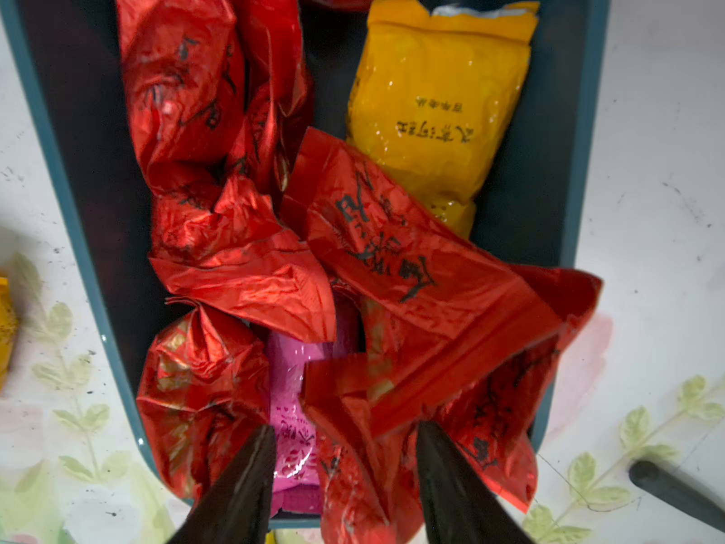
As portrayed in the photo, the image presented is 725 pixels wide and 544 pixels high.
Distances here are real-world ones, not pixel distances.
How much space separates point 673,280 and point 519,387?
15.5 cm

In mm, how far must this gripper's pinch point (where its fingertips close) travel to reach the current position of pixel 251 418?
44

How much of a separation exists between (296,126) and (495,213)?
0.296ft

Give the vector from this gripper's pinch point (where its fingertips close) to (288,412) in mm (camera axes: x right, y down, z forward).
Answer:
(-27, 9, 39)

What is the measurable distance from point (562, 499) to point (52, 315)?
1.182 feet

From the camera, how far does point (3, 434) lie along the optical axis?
195 mm

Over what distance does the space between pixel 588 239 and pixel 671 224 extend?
0.04 meters

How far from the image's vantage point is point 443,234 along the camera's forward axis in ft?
0.32

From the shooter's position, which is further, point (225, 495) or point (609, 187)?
point (609, 187)

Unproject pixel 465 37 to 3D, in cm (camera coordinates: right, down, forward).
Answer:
(3.3, -7.1, 10.0)

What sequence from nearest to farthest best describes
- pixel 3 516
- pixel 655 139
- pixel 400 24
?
pixel 400 24 < pixel 655 139 < pixel 3 516

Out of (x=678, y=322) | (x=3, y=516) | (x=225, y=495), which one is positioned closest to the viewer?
(x=225, y=495)

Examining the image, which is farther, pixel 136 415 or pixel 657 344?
pixel 657 344

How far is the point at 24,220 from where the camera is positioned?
6.11 inches

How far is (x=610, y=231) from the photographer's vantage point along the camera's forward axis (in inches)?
6.91

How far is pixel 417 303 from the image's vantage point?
0.293 feet

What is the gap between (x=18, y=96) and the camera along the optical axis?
13.8 centimetres

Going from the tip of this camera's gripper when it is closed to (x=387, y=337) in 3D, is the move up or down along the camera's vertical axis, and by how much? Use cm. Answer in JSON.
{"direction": "up", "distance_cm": 3.0}

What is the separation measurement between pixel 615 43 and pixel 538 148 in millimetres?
93

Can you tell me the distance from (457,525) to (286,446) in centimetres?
8.8

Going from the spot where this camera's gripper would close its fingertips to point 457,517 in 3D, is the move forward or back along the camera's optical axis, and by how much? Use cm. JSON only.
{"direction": "back", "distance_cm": 3.0}

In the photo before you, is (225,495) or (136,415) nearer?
(225,495)

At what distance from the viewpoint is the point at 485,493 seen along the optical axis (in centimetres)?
7.0

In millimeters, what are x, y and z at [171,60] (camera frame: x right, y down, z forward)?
(-64, -66, 97)

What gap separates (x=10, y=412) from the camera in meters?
0.19

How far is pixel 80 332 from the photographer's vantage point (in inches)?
6.93

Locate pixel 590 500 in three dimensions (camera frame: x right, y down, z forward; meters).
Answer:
(0.163, 0.154, 0.234)
